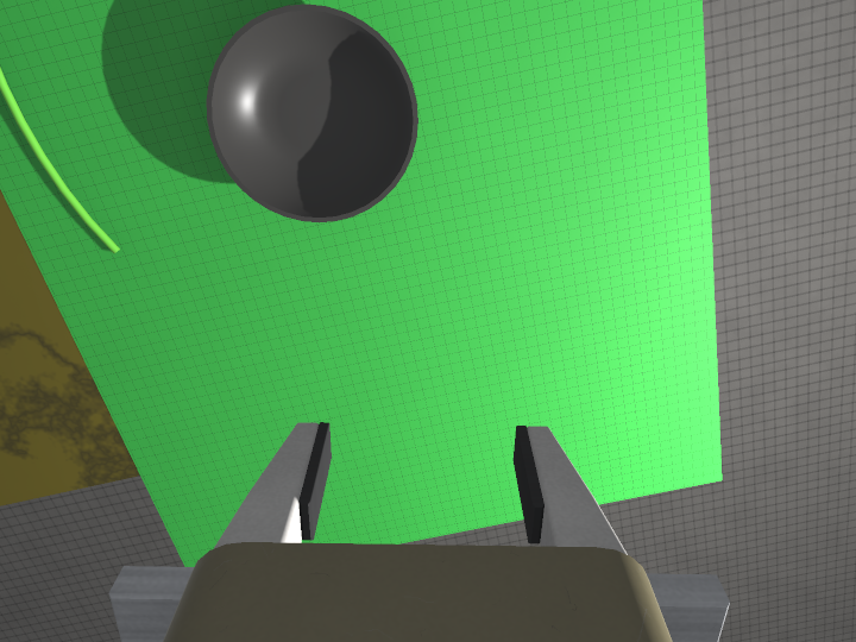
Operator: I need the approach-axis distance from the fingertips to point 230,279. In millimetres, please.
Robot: About 299 mm.
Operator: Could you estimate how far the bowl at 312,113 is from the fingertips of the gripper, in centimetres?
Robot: About 30.9 cm straight-line.
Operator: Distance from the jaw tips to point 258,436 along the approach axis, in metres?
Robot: Around 0.296 m to go.
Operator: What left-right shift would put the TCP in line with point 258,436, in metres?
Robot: Should be 0.128 m left.
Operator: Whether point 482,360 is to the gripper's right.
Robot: Yep
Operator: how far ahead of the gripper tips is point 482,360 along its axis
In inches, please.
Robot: Point 482,360 is 12.0 in ahead.
